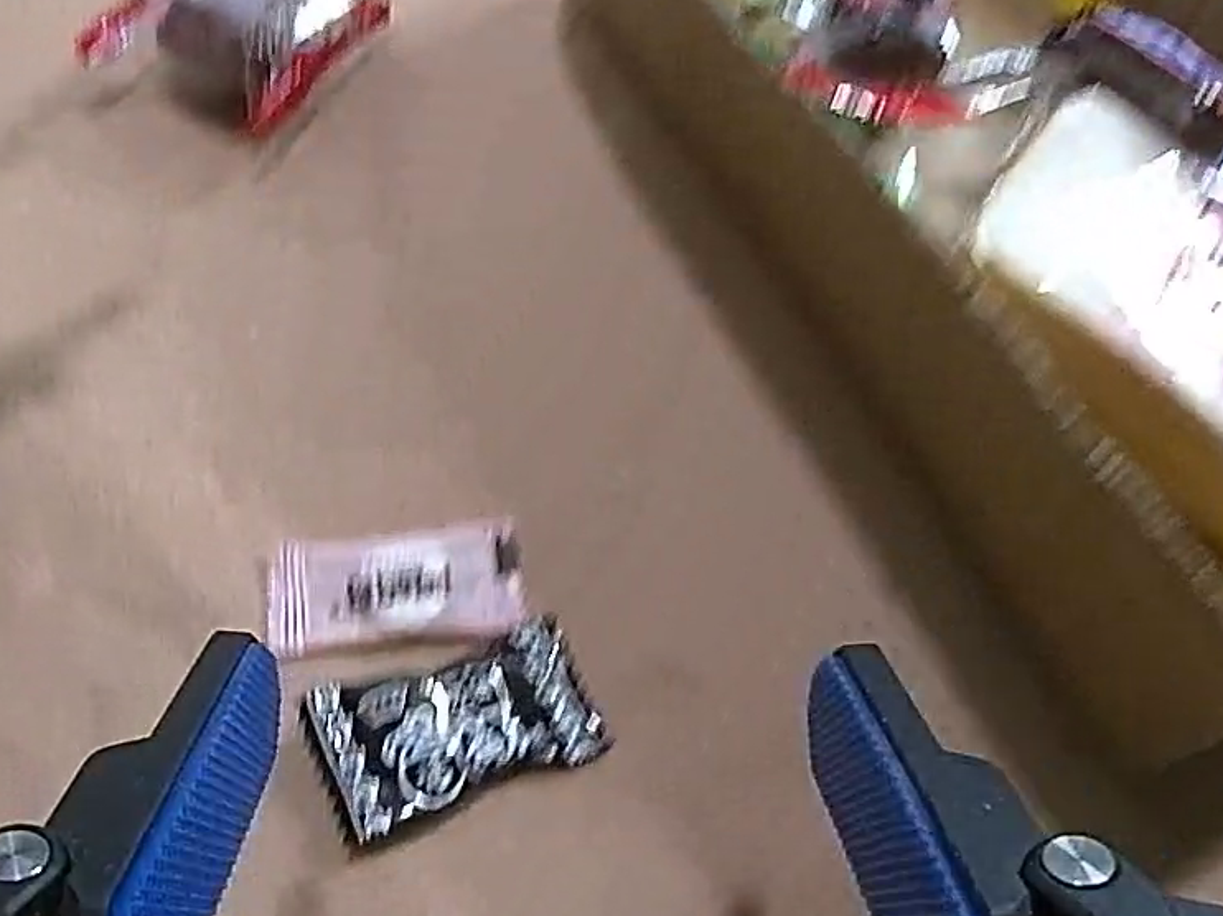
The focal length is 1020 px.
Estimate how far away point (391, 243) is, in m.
0.239
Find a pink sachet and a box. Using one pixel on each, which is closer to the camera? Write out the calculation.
Pink sachet: pixel (332, 593), depth ≈ 19.1 cm
Box: pixel (1166, 646), depth ≈ 13.6 cm
Compare the depths: 13.6 < 19.1
Answer: box
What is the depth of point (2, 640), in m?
0.186
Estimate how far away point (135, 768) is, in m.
0.088
